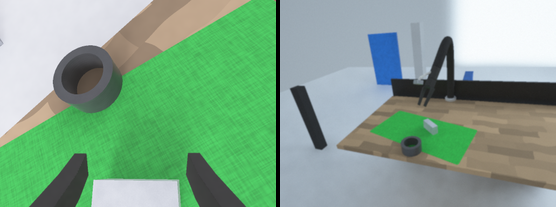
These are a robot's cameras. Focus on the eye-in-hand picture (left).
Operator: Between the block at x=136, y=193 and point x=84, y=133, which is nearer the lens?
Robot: The block at x=136, y=193 is in front.
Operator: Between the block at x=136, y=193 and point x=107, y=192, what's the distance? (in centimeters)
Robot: 3.7 centimeters or so.
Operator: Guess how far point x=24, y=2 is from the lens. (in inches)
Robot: 69.5 inches.
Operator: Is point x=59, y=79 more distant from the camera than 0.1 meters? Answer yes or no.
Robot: yes
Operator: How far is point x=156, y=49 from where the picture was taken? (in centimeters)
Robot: Somewhere near 34.1 centimeters.
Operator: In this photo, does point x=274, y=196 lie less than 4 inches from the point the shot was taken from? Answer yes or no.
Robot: no
